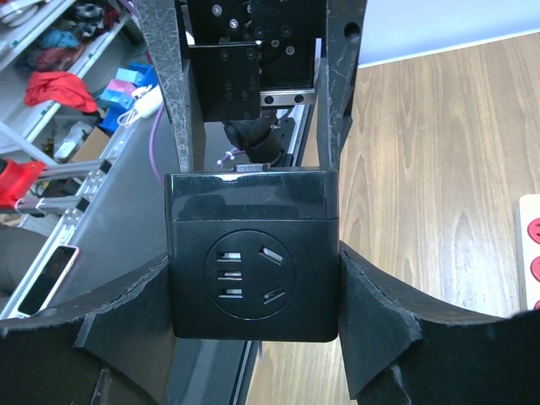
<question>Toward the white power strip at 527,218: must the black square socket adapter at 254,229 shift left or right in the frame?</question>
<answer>right</answer>
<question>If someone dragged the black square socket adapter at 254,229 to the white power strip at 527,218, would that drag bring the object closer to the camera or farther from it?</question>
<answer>farther</answer>
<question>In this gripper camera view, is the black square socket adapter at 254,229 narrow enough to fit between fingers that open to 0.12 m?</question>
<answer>yes</answer>
